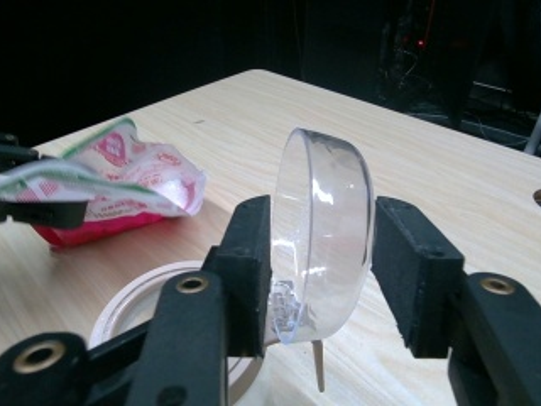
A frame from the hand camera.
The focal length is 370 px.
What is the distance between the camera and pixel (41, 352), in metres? 0.058
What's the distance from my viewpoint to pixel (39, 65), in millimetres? 1078
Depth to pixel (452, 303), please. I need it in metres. 0.070
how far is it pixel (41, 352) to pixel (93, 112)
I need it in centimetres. 133.9
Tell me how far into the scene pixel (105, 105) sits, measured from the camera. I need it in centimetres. 125.7
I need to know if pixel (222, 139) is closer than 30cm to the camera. No
